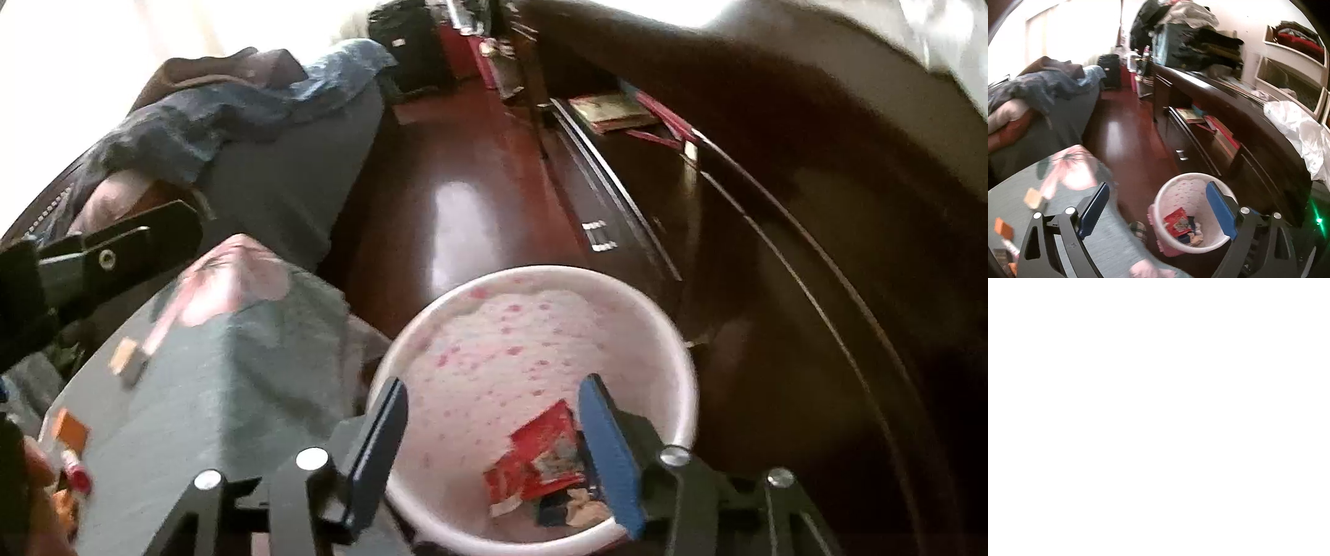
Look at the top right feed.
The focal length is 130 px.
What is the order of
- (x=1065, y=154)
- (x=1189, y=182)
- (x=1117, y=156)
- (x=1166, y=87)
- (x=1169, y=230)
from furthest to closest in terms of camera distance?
(x=1117, y=156) → (x=1166, y=87) → (x=1169, y=230) → (x=1189, y=182) → (x=1065, y=154)

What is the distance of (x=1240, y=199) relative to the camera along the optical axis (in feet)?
1.07

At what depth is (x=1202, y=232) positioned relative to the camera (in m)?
0.40

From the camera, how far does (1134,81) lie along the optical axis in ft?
6.76

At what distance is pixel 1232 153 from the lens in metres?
0.51

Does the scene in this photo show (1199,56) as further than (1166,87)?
No

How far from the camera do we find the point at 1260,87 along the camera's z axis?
1.159ft

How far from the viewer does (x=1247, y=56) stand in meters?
0.38

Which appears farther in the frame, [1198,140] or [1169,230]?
[1198,140]

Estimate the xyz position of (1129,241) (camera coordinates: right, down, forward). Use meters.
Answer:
(-0.040, 0.136, 0.150)

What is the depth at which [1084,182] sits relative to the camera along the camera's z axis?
0.22 metres

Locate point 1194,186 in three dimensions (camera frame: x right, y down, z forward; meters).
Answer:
(0.118, 0.125, 0.382)

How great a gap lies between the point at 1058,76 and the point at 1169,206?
0.80m

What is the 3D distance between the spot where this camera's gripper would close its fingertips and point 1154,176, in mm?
801

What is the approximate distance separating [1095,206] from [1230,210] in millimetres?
95

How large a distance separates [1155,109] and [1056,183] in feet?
3.81

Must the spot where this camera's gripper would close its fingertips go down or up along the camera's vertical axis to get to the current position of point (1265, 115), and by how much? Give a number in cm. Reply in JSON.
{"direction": "up", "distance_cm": 10.6}

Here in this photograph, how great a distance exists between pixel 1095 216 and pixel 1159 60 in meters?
1.05

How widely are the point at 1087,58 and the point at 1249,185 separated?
3089 millimetres

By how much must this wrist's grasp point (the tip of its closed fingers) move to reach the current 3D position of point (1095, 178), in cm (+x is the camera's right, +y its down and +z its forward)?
(-12.5, 3.1, 11.3)

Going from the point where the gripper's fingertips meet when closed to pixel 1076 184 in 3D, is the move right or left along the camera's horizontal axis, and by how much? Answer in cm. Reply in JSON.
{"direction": "left", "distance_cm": 15.9}

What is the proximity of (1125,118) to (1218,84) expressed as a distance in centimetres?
124.0

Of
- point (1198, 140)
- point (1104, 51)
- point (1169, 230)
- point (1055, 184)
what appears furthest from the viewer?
point (1104, 51)

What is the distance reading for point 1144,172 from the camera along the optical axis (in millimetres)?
937

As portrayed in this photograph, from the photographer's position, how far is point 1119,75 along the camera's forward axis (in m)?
2.21

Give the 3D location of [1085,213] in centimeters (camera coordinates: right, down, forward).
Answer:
(-4.6, 4.4, 6.8)

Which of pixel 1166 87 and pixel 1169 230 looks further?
pixel 1166 87
